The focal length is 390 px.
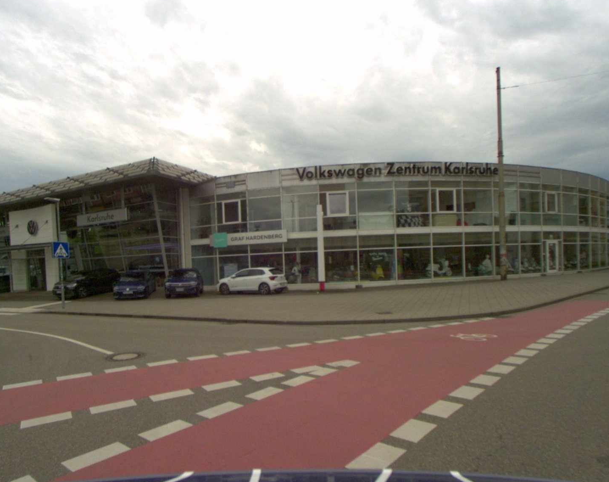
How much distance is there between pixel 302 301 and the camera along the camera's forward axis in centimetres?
1732

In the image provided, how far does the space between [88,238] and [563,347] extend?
91.7 ft

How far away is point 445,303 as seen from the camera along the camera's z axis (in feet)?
49.5

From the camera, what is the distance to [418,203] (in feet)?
81.3

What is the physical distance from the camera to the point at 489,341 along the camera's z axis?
841cm

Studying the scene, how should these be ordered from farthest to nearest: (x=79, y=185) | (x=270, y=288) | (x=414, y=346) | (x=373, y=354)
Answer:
(x=79, y=185)
(x=270, y=288)
(x=414, y=346)
(x=373, y=354)

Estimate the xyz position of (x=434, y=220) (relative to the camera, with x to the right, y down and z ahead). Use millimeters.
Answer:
(7593, -1096, 24499)

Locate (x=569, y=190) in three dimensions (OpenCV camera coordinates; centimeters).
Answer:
(1854, -340, 3050)

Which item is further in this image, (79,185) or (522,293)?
(79,185)

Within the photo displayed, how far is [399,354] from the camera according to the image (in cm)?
719

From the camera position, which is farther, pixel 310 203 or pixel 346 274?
pixel 310 203

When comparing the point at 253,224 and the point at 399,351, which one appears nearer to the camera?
the point at 399,351

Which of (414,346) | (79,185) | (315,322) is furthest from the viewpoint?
(79,185)

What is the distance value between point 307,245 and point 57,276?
57.3 feet

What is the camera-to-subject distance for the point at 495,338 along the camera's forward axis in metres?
8.74

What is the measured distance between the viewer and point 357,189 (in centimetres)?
2340

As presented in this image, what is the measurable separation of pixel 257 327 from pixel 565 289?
14.5 metres

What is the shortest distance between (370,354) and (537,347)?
3171mm

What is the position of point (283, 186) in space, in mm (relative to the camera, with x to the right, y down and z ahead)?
(-1424, -3193, 23598)

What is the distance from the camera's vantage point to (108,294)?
23148 mm

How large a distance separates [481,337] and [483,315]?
3200mm

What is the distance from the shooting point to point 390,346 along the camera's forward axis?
8.00 metres

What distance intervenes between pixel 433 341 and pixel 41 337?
34.1ft
